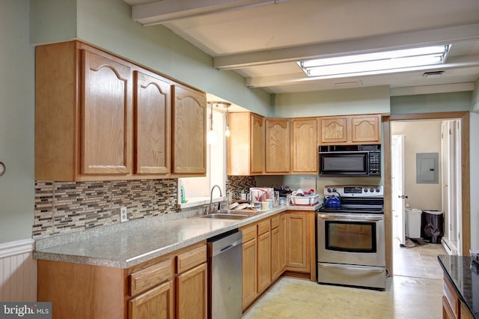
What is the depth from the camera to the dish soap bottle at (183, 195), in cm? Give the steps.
Edge pixels: (182, 184), (183, 203)
Real size across the view ≈ 18.3 cm
Apparent size = √((183 − 182)² + (203 − 184)²) = 19 px
Focal length ≈ 360 px
Distance = focal length × real size / apparent size = 360 × 18.3 / 19 = 346.7 cm
